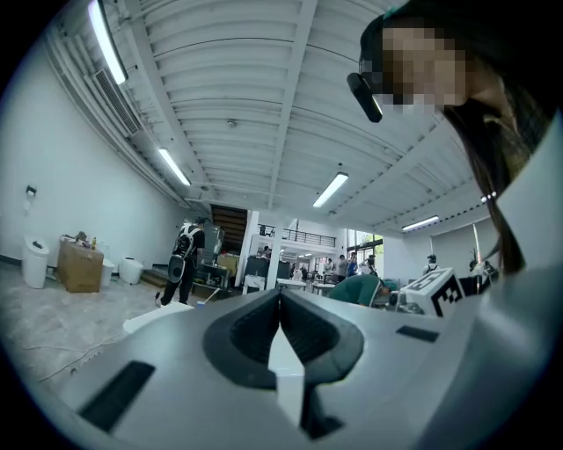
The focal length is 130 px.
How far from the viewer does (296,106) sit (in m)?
1.240

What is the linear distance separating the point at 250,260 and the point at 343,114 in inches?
143.06

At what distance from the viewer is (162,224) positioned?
3302 mm

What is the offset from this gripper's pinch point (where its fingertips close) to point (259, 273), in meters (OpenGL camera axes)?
(-0.535, -1.264, -3.320)

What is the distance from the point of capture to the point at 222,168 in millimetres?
2531

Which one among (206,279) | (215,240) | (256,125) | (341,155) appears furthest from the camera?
(215,240)

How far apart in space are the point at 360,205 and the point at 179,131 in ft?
13.412

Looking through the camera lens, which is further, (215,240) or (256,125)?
(215,240)

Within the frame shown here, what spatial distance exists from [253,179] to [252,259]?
211.3 cm

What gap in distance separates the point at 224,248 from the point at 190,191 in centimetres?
241.9

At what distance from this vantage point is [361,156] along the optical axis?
174.7cm

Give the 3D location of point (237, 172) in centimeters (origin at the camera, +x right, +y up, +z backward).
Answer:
(-89.7, 111.0, -263.0)

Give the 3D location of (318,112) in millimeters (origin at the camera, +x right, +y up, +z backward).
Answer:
(456, 1342, -1259)

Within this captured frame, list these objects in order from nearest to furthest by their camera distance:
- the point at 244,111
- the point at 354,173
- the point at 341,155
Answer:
the point at 244,111, the point at 341,155, the point at 354,173

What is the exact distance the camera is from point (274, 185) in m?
2.615

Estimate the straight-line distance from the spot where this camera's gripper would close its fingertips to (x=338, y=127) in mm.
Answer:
1981

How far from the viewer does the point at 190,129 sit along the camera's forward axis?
1.597 metres

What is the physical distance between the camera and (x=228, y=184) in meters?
3.101

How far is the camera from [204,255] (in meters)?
3.384

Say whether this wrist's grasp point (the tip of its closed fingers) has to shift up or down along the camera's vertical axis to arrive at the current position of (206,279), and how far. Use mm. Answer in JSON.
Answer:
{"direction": "down", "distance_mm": 1321}

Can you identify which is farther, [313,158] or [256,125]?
[313,158]

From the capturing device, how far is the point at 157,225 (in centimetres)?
307.8

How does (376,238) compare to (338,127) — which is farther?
(376,238)

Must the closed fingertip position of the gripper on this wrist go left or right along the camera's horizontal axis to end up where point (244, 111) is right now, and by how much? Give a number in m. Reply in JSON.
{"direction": "left", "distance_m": 0.455}

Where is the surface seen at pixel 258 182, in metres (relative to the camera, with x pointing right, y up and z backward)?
(-0.482, 0.966, -2.898)

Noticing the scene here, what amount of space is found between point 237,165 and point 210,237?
2239mm

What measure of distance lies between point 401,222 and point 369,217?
3.490 ft
